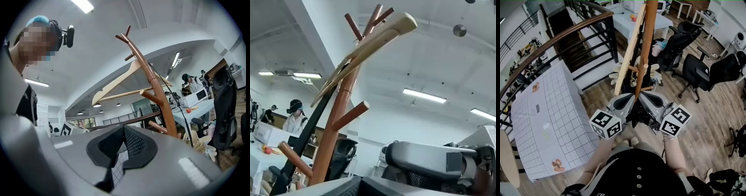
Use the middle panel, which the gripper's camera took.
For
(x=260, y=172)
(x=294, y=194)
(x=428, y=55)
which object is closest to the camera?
(x=294, y=194)

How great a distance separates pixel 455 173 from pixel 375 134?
151.70 inches

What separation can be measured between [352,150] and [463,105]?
4333 millimetres

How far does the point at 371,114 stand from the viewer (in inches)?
159.59

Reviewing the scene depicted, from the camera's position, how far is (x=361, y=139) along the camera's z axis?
3.67 meters

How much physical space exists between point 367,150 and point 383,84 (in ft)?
7.59

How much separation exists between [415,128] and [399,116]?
70.6cm

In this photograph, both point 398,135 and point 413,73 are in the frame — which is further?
point 398,135

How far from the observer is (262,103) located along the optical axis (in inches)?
170.80

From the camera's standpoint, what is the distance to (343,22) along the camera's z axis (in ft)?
5.71

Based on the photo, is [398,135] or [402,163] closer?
[402,163]

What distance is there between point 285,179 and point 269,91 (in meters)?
6.94

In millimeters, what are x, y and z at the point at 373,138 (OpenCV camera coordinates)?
(31, 1381, 3678)

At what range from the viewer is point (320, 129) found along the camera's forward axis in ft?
13.12

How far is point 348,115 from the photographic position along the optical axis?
7.88 inches

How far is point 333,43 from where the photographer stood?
5.073 feet

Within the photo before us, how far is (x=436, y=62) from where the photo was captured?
267.1 cm

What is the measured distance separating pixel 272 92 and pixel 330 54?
544.3 centimetres

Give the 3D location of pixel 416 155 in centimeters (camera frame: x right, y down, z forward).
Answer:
(3.6, 4.4, 8.1)

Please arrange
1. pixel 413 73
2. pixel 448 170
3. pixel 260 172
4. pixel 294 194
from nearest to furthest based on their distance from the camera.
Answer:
pixel 294 194
pixel 448 170
pixel 260 172
pixel 413 73

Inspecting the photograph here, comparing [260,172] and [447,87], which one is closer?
[260,172]

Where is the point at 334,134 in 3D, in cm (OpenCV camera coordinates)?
(-7.9, 7.5, 21.4)

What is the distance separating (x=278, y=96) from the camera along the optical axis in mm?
4484
